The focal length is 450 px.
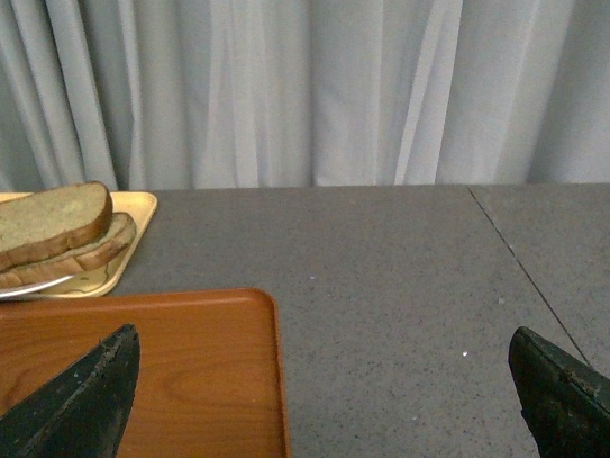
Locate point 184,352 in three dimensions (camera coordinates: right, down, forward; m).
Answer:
(-0.110, 0.114, 0.404)

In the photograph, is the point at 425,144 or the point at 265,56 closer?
the point at 265,56

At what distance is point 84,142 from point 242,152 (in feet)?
0.745

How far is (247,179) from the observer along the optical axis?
67.1 cm

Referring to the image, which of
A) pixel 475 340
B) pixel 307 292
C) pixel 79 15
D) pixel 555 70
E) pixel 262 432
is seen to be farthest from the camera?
pixel 555 70

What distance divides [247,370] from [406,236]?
28.5 centimetres

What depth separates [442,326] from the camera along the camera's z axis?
44.0cm

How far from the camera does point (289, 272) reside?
50.9 cm

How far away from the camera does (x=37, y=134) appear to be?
0.622 m

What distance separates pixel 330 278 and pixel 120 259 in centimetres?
25.0

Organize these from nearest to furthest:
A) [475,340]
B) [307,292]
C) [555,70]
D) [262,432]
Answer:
1. [262,432]
2. [475,340]
3. [307,292]
4. [555,70]

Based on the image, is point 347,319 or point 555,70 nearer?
point 347,319

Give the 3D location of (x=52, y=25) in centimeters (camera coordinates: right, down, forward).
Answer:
(-31.8, -25.6, 55.1)

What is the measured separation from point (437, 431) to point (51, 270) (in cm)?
39.2

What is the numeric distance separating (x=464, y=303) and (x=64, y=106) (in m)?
0.576

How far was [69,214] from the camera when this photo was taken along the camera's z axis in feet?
1.547

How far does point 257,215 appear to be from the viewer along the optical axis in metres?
0.623

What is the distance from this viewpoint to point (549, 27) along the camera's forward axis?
23.24 inches

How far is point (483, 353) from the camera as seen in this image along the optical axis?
0.412 metres

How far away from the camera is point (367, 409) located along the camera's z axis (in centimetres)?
35.9

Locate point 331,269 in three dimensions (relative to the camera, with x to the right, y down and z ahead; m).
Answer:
(0.031, 0.047, 0.514)

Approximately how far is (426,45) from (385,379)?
1.314 ft

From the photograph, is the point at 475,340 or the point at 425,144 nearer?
the point at 475,340
